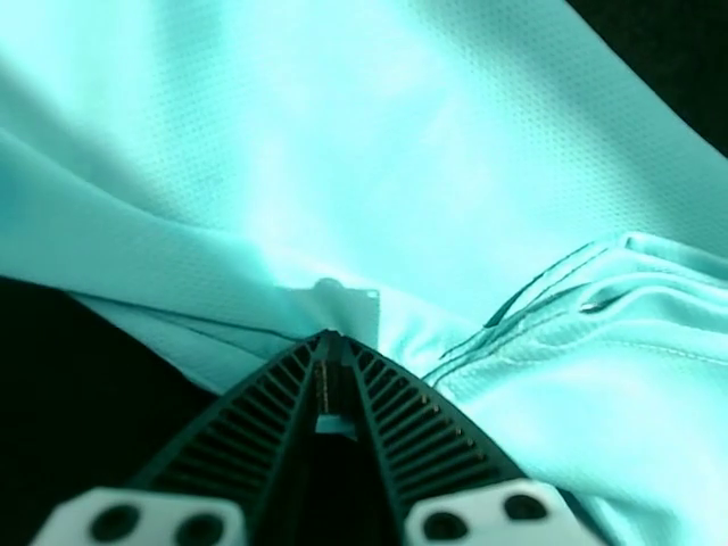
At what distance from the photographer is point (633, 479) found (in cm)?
14.7

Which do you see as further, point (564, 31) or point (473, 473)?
point (564, 31)

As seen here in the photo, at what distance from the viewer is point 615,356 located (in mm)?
143

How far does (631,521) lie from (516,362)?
0.061 meters

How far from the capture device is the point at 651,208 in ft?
0.445

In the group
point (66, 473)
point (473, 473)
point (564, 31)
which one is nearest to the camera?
point (473, 473)

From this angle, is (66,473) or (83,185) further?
(66,473)

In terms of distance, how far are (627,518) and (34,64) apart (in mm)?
196

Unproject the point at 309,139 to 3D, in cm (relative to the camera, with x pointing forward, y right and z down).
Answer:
(13.0, -1.2, -3.2)

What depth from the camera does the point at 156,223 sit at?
5.17 inches

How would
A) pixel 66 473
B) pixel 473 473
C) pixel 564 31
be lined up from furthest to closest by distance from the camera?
pixel 66 473
pixel 564 31
pixel 473 473

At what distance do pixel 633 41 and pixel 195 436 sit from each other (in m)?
0.128

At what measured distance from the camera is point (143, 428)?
0.154 metres

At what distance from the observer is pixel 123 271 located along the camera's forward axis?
0.435ft

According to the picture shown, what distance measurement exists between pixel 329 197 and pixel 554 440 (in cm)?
9.2

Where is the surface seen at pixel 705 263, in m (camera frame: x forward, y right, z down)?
(0.139, 0.093, -0.001)

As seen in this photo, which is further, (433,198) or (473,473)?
(433,198)

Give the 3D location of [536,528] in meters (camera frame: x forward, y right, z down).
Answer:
(0.073, 0.025, 0.037)

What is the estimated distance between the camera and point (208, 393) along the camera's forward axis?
14.8 centimetres

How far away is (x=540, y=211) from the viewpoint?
137 millimetres

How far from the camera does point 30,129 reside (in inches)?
4.92

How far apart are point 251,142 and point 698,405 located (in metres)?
0.141

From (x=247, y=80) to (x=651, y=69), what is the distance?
0.096 m
